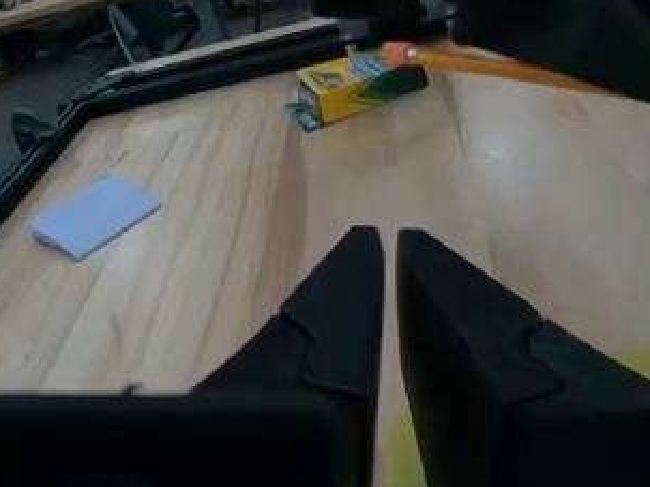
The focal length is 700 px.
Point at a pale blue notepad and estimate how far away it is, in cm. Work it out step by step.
Pixel: (84, 222)
Endpoints: (49, 244), (137, 186)
Apparent size = √((137 − 49)² + (244 − 186)²) = 105 px
True size ≈ 8.5 cm
Depth = focal length × true size / apparent size = 700 × 8.5 / 105 = 56.7 cm
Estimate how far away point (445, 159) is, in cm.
48.7
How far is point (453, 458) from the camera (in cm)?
7.7
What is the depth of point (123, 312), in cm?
42.1
